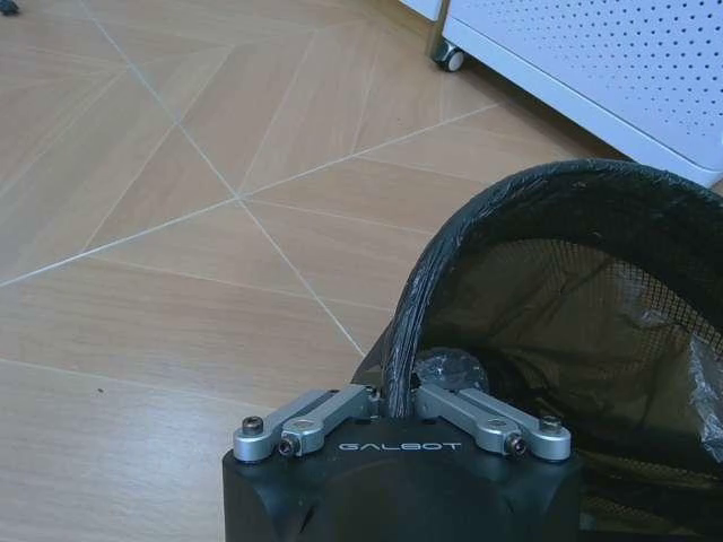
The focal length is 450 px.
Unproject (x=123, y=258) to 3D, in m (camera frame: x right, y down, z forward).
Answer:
(-0.279, -0.022, 0.514)

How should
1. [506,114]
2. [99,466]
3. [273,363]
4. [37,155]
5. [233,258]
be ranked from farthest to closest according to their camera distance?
[506,114]
[37,155]
[233,258]
[273,363]
[99,466]

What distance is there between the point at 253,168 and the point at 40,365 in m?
0.359

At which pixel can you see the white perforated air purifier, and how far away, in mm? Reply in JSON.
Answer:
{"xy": [599, 67], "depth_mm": 671}

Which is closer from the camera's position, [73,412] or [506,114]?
[73,412]

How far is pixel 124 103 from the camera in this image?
70.3cm

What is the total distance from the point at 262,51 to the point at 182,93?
0.209 metres

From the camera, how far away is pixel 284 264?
1.768 feet

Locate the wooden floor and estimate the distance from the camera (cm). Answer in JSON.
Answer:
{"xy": [171, 282], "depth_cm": 50.2}

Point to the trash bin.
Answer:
(542, 338)

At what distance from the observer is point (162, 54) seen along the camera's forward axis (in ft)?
2.649

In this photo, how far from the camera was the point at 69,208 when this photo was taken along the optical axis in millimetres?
552

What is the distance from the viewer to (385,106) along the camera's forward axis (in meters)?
0.790

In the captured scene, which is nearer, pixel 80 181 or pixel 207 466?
pixel 207 466

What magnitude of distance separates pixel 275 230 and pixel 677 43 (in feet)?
1.920

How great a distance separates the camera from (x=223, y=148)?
66.1 centimetres

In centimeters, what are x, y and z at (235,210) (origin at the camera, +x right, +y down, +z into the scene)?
(-17.0, -8.8, 58.6)

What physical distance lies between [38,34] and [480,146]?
0.815m

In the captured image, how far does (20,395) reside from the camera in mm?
404

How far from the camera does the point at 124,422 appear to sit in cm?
40.1
